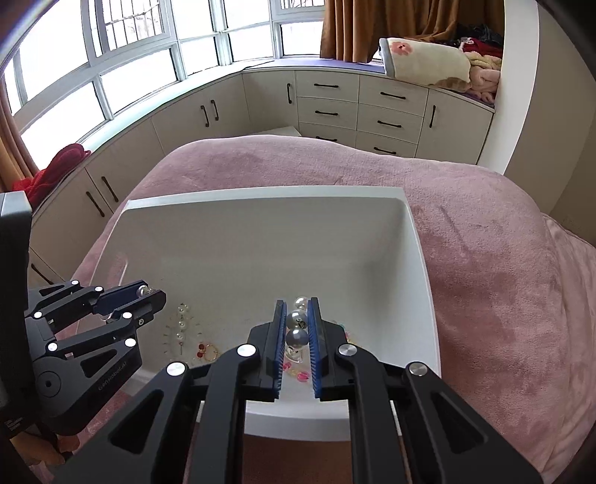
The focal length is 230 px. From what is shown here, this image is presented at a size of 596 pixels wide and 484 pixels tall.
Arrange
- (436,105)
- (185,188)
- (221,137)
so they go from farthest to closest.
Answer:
(221,137), (436,105), (185,188)

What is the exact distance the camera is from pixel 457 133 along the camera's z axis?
2.833ft

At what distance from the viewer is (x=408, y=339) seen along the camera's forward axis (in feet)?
0.480

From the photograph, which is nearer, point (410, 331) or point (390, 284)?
point (410, 331)

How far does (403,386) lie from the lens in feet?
0.199

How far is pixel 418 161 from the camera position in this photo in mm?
325

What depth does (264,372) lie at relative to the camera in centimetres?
7.0

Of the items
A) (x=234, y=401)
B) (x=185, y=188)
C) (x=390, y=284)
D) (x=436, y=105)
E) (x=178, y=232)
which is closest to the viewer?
(x=234, y=401)

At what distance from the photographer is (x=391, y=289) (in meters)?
0.197

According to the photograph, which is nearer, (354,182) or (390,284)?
(390,284)

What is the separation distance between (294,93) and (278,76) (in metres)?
0.146

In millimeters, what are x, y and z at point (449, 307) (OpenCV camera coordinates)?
(153, 60, 189)

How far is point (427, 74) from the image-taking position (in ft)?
2.283

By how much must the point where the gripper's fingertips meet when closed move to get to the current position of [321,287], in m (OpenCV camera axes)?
(0.024, 0.006, 0.113)

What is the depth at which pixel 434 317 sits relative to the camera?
0.117 meters

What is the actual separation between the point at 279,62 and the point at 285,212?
1.519 meters

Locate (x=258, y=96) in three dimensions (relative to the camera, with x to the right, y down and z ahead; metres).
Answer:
(-0.243, -0.927, 1.174)

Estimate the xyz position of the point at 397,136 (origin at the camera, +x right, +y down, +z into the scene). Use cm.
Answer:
(54.2, -60.5, 105.6)

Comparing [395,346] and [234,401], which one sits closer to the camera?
[234,401]

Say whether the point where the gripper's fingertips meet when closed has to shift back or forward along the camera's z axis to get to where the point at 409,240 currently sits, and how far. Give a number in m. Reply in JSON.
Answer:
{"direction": "forward", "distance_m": 0.032}

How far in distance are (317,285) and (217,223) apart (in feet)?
0.400

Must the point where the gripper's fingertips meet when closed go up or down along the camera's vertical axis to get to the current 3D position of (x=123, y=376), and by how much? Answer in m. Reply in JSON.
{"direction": "down", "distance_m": 0.032}

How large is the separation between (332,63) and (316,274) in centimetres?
136.0

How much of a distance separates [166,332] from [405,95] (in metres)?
1.264

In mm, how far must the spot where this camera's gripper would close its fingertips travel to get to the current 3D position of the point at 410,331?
87

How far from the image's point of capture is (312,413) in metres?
0.169

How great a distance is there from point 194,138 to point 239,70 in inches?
21.33
